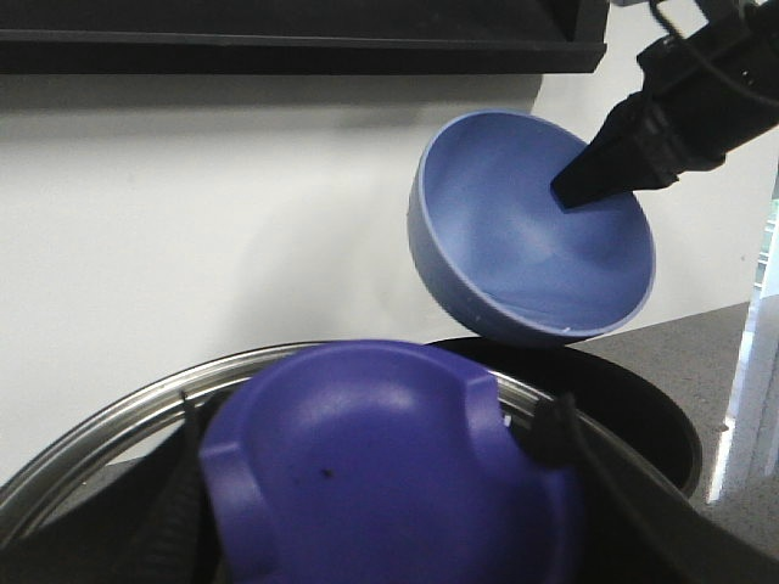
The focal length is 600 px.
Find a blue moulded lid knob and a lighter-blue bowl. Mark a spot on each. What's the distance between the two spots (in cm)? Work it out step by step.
Blue moulded lid knob: pixel (363, 462), depth: about 9.7 cm
Lighter-blue bowl: pixel (531, 273), depth: about 37.5 cm
Difference in the image plane: about 9.7 cm
Depth difference = 37.5 - 9.7 = 27.8 cm
Distance = sqrt(difference in the image plane^2 + depth difference^2) = sqrt(9.7^2 + 27.8^2) = 29.4 cm
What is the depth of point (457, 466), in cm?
9.6
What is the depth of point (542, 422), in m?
0.10
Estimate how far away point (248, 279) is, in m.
0.50
